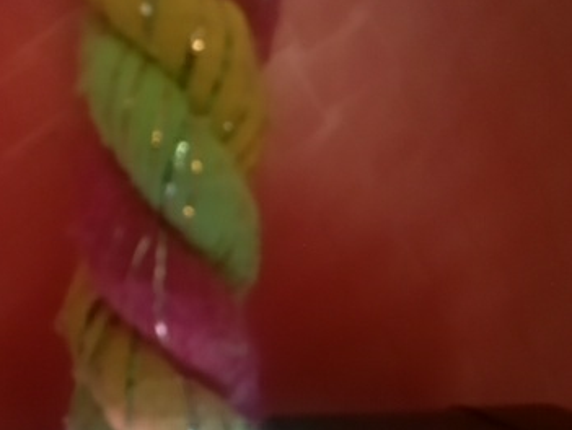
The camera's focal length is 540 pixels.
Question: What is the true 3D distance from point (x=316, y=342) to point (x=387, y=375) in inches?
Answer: 0.5

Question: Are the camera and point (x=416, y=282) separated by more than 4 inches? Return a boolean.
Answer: False

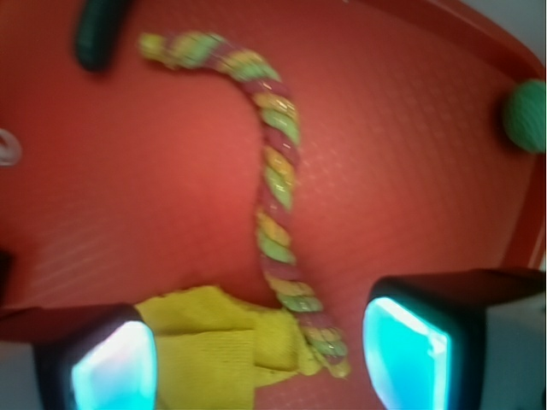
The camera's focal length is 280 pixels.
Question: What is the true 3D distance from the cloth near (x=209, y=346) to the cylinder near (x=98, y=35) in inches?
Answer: 6.9

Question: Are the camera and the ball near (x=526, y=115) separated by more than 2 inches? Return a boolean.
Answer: True

